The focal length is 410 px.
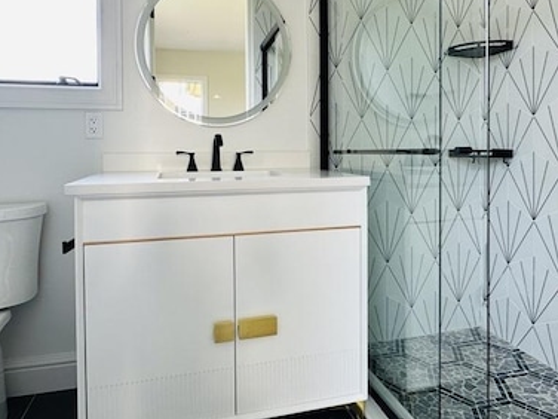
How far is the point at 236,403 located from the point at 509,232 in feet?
4.38

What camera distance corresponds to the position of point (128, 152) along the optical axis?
5.51 feet

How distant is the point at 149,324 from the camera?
1.18 m

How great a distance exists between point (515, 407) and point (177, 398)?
3.82 ft

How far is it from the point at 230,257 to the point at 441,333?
0.70 meters

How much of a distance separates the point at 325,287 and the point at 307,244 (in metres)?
0.15

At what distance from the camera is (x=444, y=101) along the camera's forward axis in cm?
119

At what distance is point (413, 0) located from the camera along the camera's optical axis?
1.28m

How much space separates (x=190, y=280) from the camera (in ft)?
3.91

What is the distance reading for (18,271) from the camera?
1.46 m

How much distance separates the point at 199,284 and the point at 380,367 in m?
0.82

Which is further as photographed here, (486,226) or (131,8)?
(131,8)

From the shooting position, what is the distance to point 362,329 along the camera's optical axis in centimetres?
138

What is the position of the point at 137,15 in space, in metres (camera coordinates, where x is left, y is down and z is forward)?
(0.60, -0.82, 1.63)

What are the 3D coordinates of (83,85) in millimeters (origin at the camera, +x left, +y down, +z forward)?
(814, -520, 1640)

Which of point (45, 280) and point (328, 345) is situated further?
point (45, 280)

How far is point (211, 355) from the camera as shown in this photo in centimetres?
123

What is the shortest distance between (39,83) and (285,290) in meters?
1.28

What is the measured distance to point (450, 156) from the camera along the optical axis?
120 centimetres

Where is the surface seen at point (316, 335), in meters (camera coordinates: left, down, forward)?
(-0.11, 0.38, 1.33)

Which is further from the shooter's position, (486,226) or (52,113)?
(52,113)
